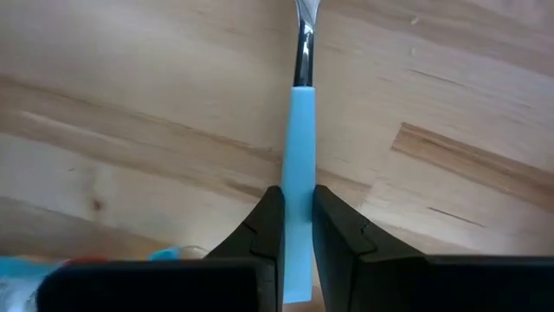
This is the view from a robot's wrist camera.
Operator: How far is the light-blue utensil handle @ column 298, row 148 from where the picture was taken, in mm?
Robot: About 96 mm.
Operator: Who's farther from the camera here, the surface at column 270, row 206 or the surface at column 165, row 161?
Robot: The surface at column 165, row 161.
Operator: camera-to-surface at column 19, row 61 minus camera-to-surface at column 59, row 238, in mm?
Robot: About -29 mm.
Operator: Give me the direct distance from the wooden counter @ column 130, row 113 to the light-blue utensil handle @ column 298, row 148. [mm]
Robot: About 69 mm.
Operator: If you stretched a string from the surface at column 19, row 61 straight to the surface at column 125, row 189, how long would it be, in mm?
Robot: About 62 mm.
